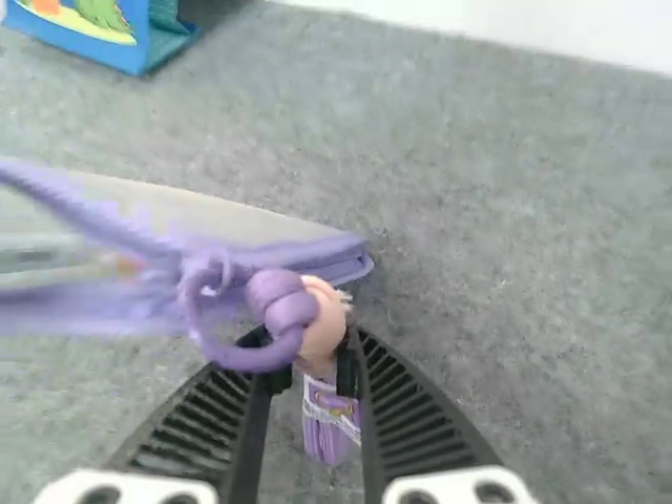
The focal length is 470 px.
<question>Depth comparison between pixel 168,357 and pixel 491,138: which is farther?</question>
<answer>pixel 491,138</answer>
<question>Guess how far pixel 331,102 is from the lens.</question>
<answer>about 38 cm</answer>
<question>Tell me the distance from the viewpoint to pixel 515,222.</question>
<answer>about 30 cm</answer>
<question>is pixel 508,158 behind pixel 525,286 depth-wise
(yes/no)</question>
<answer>yes</answer>
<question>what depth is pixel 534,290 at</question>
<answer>about 27 cm</answer>
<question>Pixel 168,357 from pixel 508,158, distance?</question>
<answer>about 25 cm</answer>
